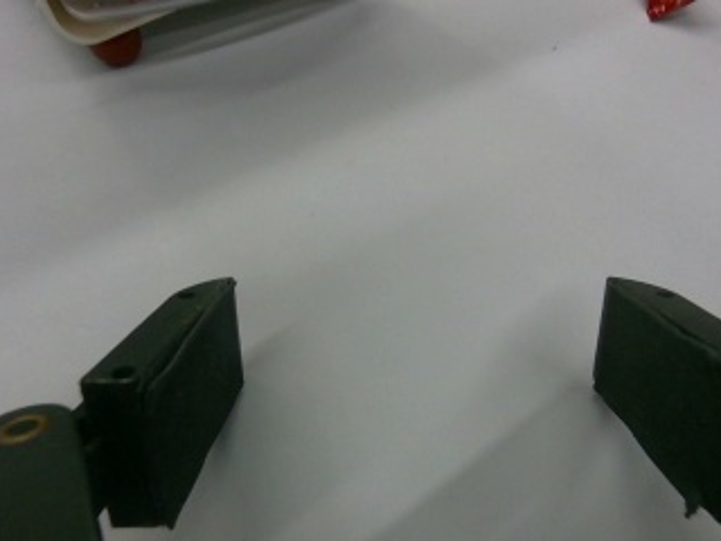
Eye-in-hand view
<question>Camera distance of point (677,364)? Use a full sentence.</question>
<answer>Relative to the camera, point (677,364) sits at a depth of 69 mm.</answer>
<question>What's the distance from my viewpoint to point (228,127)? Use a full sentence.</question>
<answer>Point (228,127) is at a depth of 154 mm.</answer>
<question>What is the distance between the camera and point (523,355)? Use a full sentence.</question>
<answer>The depth of point (523,355) is 109 mm.</answer>
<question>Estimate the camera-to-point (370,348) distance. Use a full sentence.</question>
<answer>The distance between the lens and point (370,348) is 110 mm.</answer>
